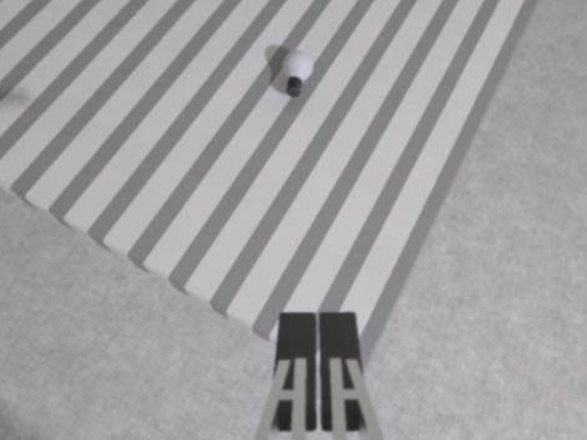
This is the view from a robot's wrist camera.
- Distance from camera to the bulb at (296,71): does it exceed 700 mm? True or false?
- false
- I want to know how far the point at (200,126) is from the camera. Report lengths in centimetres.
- Roughly 38.6 cm from the viewpoint.
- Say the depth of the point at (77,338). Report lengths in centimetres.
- 122.2 cm or so.
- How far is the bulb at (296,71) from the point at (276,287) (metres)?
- Looks like 0.170 m.
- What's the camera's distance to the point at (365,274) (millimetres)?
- The point at (365,274) sits about 348 mm away.
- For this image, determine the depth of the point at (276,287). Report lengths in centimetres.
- That's 34.1 cm.
